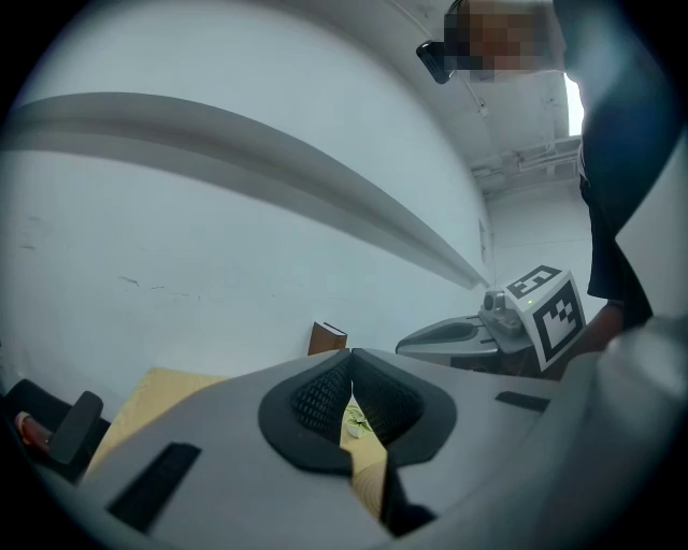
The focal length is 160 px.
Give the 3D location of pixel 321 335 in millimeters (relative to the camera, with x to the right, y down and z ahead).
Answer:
(-82, 209, 517)

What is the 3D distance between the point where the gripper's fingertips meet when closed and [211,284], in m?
0.492

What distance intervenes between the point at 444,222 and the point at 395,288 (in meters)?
0.571

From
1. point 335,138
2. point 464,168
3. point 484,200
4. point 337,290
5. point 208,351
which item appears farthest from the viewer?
point 484,200

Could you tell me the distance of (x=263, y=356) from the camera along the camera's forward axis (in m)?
0.474

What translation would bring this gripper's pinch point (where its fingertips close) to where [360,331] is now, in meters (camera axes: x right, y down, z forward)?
(0.057, 0.217, 0.615)

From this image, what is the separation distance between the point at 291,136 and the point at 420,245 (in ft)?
3.302

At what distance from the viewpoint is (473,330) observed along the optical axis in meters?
0.146

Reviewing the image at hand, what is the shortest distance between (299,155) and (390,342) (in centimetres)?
96.4

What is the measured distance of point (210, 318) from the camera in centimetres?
38.6

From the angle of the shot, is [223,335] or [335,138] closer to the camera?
[223,335]

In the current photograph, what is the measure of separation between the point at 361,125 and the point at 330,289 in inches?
27.95

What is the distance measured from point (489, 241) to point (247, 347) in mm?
3320

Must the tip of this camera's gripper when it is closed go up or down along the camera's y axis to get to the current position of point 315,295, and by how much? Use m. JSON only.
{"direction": "down", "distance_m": 0.032}

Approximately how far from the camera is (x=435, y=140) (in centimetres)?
107.6

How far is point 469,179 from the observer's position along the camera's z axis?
165.5cm

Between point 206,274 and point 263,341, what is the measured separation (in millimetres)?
274

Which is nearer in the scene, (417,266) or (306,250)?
(306,250)

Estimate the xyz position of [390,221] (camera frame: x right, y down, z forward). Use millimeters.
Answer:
(244, -286, 861)

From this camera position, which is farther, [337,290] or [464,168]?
[464,168]

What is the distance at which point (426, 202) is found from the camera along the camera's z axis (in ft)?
2.688

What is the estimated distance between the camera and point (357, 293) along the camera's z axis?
2.358 feet

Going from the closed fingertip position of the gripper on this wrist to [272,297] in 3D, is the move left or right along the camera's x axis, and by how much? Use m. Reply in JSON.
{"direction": "left", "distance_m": 0.252}

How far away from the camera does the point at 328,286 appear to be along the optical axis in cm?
63.1

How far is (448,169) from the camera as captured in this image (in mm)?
1158

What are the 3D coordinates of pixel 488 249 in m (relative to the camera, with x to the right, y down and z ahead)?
(2.237, -0.371, 2.072)

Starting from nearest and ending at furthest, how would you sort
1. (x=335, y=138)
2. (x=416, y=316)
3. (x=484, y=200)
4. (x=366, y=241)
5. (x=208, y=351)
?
1. (x=208, y=351)
2. (x=335, y=138)
3. (x=366, y=241)
4. (x=416, y=316)
5. (x=484, y=200)
